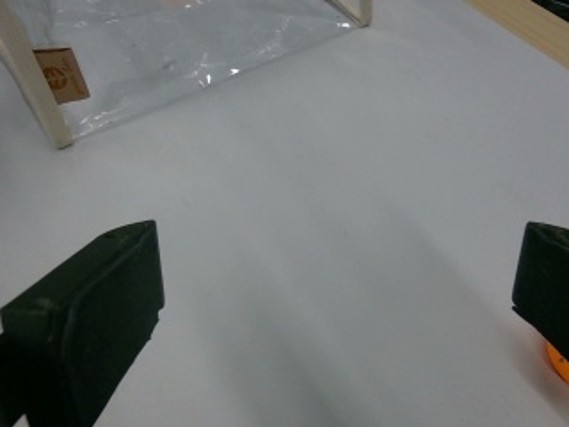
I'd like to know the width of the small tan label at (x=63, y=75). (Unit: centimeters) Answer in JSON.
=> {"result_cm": 1.9}
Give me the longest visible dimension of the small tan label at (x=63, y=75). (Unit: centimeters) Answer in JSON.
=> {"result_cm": 2.9}
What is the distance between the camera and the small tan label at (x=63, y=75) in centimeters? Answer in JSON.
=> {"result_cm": 20.7}
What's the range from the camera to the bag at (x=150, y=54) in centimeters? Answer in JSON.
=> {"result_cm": 28.4}
